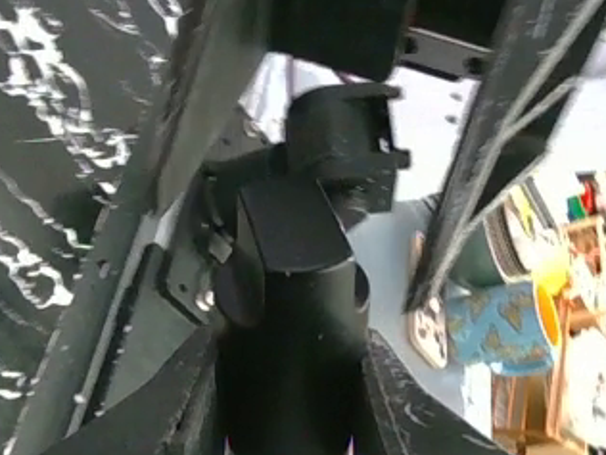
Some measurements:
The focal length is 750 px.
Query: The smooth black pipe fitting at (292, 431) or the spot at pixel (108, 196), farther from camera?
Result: Probably the spot at pixel (108, 196).
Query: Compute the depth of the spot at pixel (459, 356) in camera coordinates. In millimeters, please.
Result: Looks like 871 mm.
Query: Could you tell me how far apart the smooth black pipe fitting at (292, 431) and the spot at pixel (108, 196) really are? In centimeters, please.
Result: Straight line: 36.7 cm.
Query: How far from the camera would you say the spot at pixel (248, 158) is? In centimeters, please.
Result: Depth: 53.6 cm.
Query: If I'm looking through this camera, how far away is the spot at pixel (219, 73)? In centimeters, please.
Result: Estimated at 16.9 cm.
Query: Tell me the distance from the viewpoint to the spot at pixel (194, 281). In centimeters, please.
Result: I'd say 50.0 cm.
